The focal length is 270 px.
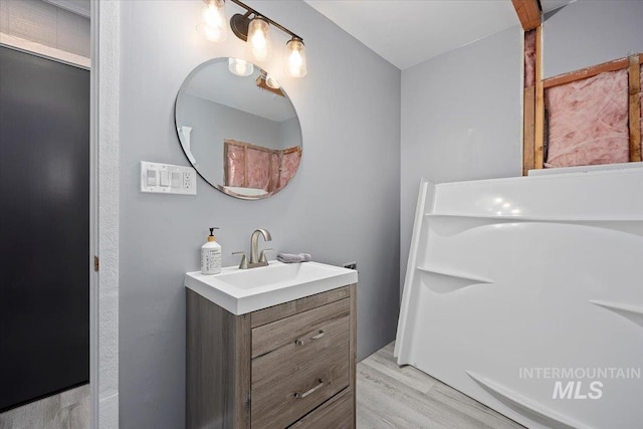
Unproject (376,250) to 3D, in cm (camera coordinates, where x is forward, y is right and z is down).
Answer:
(233, 48, 31)

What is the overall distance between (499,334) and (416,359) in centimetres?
63

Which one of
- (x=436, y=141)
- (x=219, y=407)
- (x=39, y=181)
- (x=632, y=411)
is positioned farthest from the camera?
(x=436, y=141)

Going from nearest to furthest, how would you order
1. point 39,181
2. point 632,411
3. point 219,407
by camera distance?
point 219,407, point 632,411, point 39,181

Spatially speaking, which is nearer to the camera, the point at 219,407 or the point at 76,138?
the point at 219,407

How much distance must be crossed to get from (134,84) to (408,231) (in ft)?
7.43

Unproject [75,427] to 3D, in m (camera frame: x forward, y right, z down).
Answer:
(1.46, -1.34, 1.16)

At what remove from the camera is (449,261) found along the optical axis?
191cm

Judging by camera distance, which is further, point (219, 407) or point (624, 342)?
point (624, 342)

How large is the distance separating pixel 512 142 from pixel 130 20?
7.91 ft

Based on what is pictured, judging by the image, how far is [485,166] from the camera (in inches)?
83.7

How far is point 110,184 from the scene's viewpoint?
3.44 ft

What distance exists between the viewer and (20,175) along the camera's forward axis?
1.58 metres

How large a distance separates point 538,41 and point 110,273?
9.59 feet

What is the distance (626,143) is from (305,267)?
206cm

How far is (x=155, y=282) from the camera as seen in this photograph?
117 centimetres

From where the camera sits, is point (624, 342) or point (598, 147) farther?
point (598, 147)

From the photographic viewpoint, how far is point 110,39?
1.05 m

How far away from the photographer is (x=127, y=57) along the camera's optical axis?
1.10 meters

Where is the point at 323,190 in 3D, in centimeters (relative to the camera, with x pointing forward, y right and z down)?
(188, 1, -17)

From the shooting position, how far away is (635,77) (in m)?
1.59

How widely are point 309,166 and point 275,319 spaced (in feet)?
3.47

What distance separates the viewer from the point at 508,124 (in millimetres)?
2021
